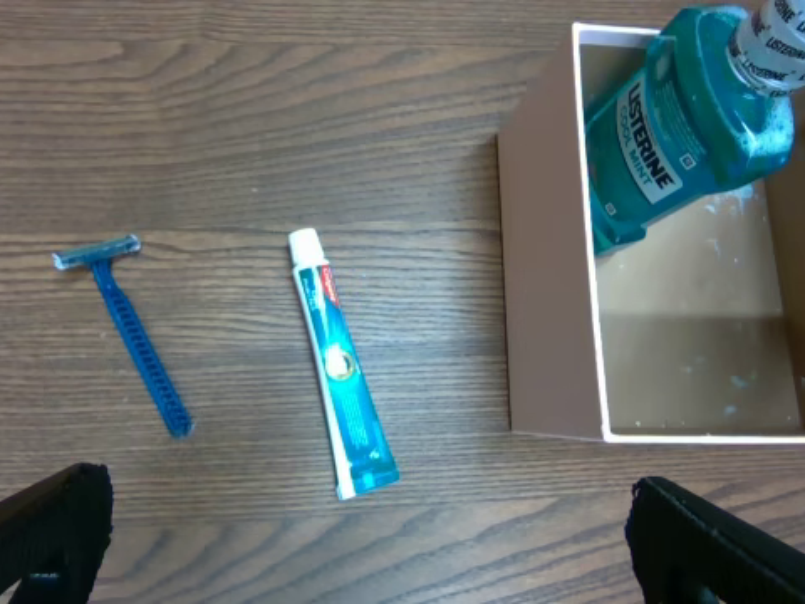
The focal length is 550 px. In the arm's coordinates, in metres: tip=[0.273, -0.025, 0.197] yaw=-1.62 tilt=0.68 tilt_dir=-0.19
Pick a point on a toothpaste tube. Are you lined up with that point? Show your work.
Toothpaste tube: pixel (368, 470)
Where the gripper would land if lowered straight down: (322, 446)
Gap right in the image ≈ 0.025 m
Gap up in the image ≈ -0.012 m
Image right, in the arm's axes = (cos(yaw), sin(yaw)) = (cos(-1.62), sin(-1.62)) = (-0.049, -0.999)
Image up, in the arm's axes = (-sin(yaw), cos(yaw)) = (0.999, -0.049)
Move = gap right × image right + gap up × image up = 0.025 × (-0.049, -0.999) + (-0.012) × (0.999, -0.049) = (-0.013, -0.024) m
Target = tip + move = (0.273, -0.025) + (-0.013, -0.024) = (0.260, -0.049) m
Distance to move = √((-0.013)² + (-0.024)²) = 0.027 m
Lined up (within 0.02 m)? 0.027 ≥ 0.02, so no
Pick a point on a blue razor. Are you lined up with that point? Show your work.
Blue razor: pixel (94, 257)
Where the gripper would land if lowered straight down: (322, 446)
Gap right in the image ≈ -0.123 m
Gap up in the image ≈ 0.097 m
Image right, in the arm's axes = (cos(yaw), sin(yaw)) = (cos(-1.62), sin(-1.62)) = (-0.049, -0.999)
Image up, in the arm's axes = (-sin(yaw), cos(yaw)) = (0.999, -0.049)
Move = gap right × image right + gap up × image up = -0.123 × (-0.049, -0.999) + 0.097 × (0.999, -0.049) = (0.103, 0.118) m
Target = tip + move = (0.273, -0.025) + (0.103, 0.118) = (0.376, 0.093) m
Distance to move = √(0.103² + 0.118²) = 0.157 m
Lined up (within 0.02 m)? 0.157 ≥ 0.02, so no
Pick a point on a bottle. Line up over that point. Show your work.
Bottle: pixel (691, 131)
Where the gripper would land if lowered straight down: (322, 446)
Gap right in the image ≈ 0.143 m
Gap up in the image ≈ 0.129 m
Image right, in the arm's axes = (cos(yaw), sin(yaw)) = (cos(-1.62), sin(-1.62)) = (-0.049, -0.999)
Image up, in the arm's axes = (-sin(yaw), cos(yaw)) = (0.999, -0.049)
Move = gap right × image right + gap up × image up = 0.143 × (-0.049, -0.999) + 0.129 × (0.999, -0.049) = (0.122, -0.149) m
Target = tip + move = (0.273, -0.025) + (0.122, -0.149) = (0.395, -0.174) m
Distance to move = √(0.122² + (-0.149)²) = 0.193 m
Lined up to begin with (within 0.02 m)? 0.193 ≥ 0.02, so no
